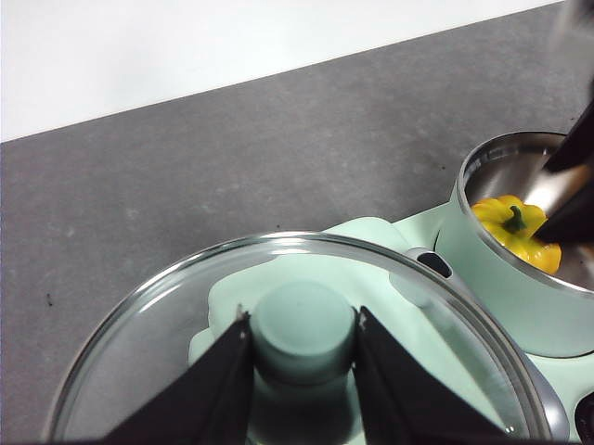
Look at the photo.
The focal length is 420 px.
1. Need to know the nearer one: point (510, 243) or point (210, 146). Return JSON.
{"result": "point (510, 243)"}
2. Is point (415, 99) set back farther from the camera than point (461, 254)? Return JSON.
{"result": true}
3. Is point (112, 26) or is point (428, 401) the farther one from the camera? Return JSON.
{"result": "point (112, 26)"}
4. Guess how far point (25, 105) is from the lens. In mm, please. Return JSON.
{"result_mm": 532}
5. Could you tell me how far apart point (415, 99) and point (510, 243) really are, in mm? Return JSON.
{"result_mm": 368}
